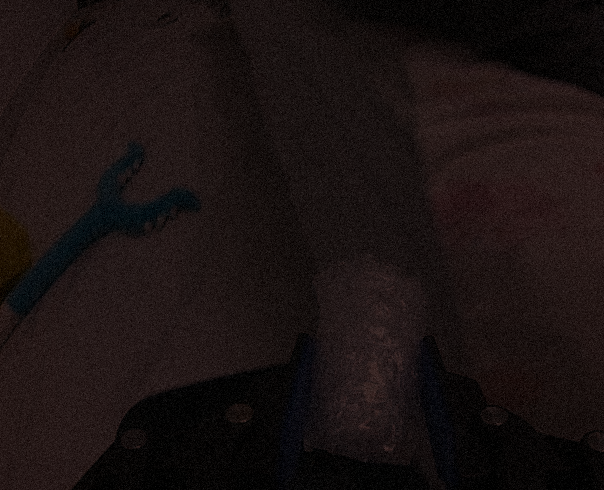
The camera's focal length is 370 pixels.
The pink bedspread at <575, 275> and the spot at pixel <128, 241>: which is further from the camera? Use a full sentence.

From the camera's viewpoint, the farther of the pink bedspread at <575, 275> and the spot at pixel <128, 241> is the spot at pixel <128, 241>.

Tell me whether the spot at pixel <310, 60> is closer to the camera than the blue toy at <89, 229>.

Yes.

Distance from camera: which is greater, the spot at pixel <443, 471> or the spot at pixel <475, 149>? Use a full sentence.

Comparing how far the spot at pixel <443, 471> and the spot at pixel <475, 149> are from the camera, the farther is the spot at pixel <475, 149>.

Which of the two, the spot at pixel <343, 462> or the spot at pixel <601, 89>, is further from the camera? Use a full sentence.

Of the spot at pixel <343, 462> and the spot at pixel <601, 89>, the one with the larger depth is the spot at pixel <343, 462>.

